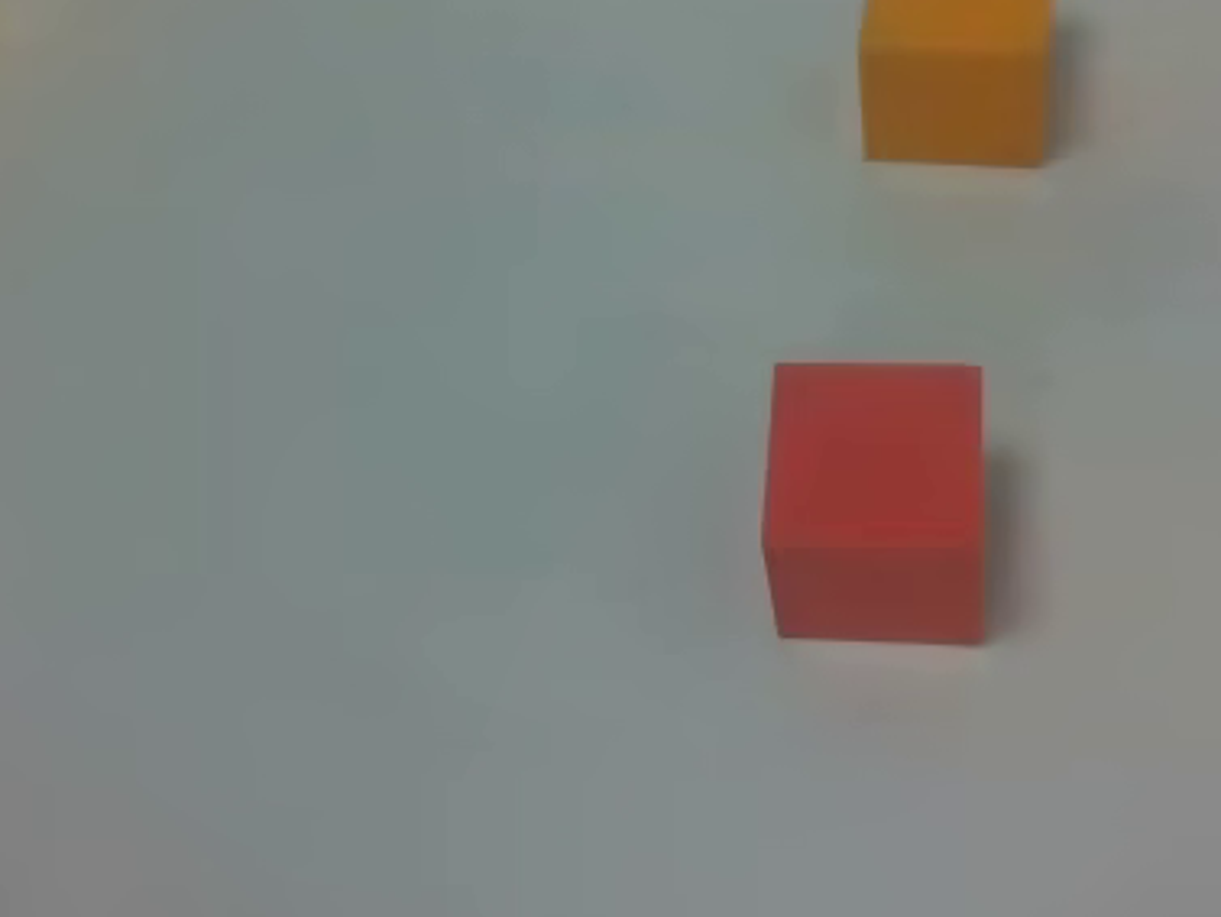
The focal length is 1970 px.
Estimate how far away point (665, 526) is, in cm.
41.3
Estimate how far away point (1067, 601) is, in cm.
38.9
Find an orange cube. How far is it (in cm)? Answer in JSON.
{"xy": [963, 37], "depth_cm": 42.9}
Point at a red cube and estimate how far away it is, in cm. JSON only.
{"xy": [876, 497], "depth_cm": 36.6}
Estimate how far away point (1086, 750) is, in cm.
37.0
